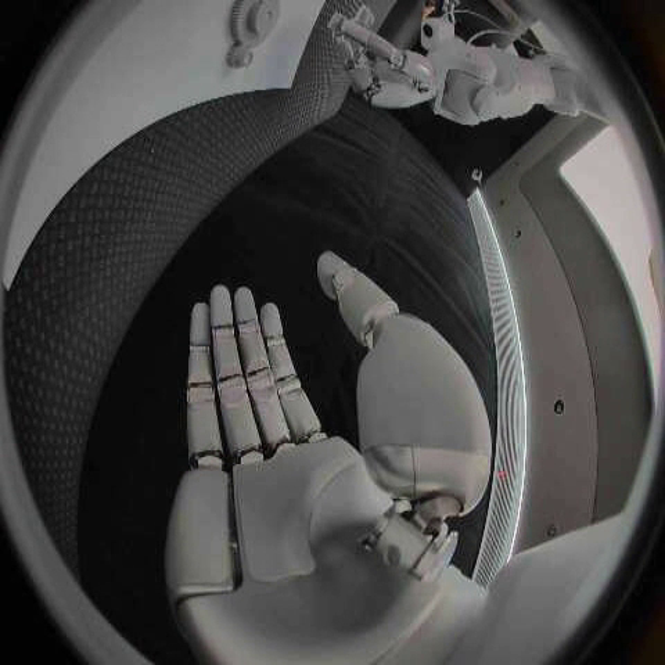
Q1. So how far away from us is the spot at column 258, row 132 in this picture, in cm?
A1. 22

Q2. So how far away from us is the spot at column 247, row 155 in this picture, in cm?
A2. 24

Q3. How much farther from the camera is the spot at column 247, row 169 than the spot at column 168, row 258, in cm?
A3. 8

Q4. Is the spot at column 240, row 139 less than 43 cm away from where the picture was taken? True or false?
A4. true

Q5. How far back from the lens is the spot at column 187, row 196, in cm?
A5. 17

